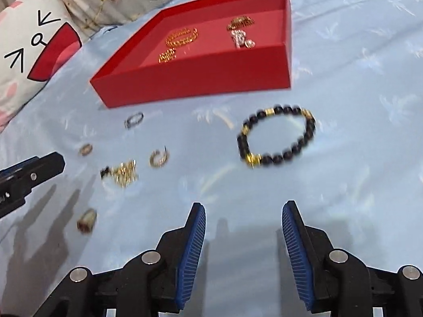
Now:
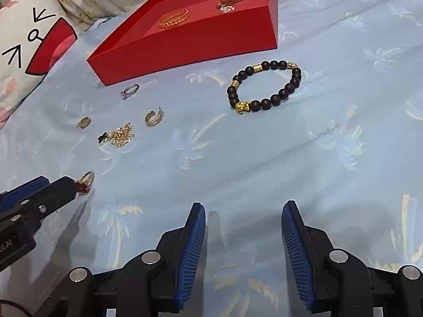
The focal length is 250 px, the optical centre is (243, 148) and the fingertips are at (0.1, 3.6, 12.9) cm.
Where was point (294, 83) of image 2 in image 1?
[307, 136]
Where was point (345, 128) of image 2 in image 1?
[357, 196]
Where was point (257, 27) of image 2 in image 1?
[271, 66]
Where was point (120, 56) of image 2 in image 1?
[125, 81]
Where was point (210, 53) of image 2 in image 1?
[219, 87]
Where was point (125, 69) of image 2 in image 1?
[129, 94]
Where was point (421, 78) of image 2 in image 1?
out of view
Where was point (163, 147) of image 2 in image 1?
[169, 195]
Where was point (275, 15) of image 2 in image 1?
[289, 48]
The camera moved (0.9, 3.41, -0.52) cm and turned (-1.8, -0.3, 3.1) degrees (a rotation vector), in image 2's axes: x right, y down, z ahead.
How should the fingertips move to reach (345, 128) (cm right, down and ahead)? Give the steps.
Same point in image 1: (357, 196)
Lens distortion: too large to triangulate
Estimated depth ~ 15.4 cm
Right of the camera ~ 6.7 cm
Down from the camera ~ -1.3 cm
From the fingertips = (right, down, depth) - fingertips = (6.7, -1.3, 15.4) - (0.1, 3.6, 12.9) = (6.6, -4.9, 2.5) cm
Between the fingers? no
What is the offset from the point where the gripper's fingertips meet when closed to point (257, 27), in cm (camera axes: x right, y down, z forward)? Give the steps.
Same point in image 1: (271, 66)
Lens distortion: too large to triangulate
Estimated depth ~ 22.2 cm
Right of the camera ~ 1.3 cm
Down from the camera ~ -11.8 cm
From the fingertips = (right, down, depth) - fingertips = (1.3, -11.8, 22.2) - (0.1, 3.6, 12.9) = (1.2, -15.4, 9.3) cm
Between the fingers? no
